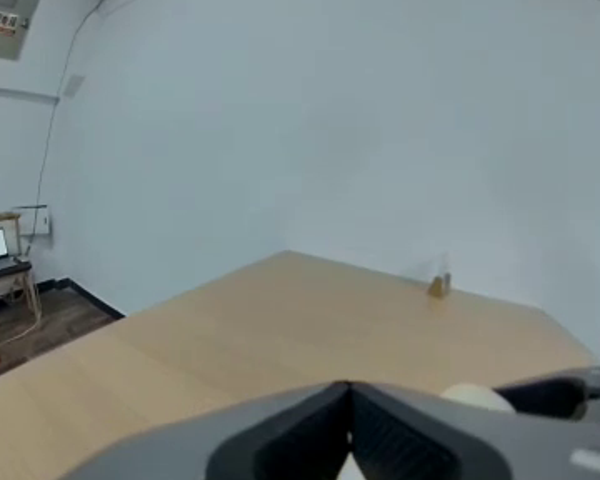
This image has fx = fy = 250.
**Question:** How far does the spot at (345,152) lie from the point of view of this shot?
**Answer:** 31.1 in

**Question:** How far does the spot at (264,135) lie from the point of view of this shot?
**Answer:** 34.5 in

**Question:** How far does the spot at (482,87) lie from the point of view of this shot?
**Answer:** 24.1 in

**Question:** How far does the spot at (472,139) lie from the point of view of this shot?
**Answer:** 25.5 in

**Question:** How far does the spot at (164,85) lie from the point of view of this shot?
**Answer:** 39.4 in

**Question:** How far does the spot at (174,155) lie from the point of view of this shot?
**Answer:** 40.1 in

